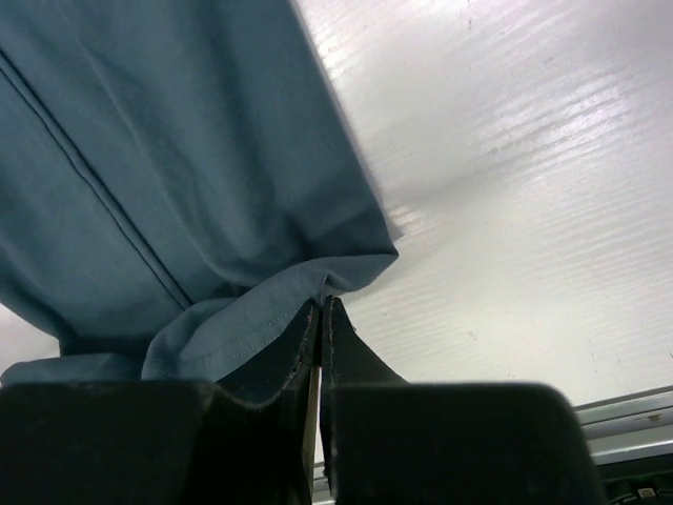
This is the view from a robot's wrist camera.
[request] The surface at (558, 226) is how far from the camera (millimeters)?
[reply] 181mm
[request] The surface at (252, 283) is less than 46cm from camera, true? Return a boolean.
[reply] true
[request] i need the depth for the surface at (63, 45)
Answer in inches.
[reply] 7.0in
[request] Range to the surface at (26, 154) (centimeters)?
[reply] 20.8cm
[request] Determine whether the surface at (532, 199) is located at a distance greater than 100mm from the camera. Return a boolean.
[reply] true
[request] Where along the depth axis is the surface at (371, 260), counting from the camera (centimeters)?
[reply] 19.3cm
